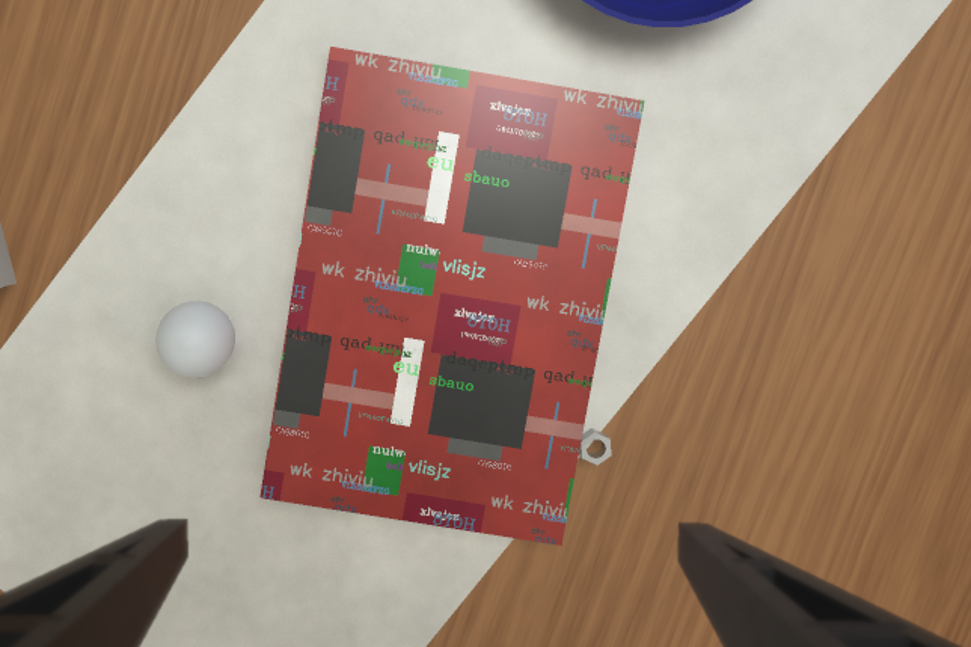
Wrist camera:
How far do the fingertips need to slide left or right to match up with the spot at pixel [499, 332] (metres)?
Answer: 0.035 metres to the right
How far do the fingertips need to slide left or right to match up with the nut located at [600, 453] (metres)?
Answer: 0.092 metres to the right
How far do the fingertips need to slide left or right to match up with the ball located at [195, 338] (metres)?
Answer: 0.118 metres to the left
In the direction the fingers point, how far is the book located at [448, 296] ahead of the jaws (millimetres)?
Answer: 294 millimetres
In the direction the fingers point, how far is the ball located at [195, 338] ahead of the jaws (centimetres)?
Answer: 26.3 centimetres
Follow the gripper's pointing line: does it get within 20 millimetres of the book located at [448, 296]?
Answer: Yes
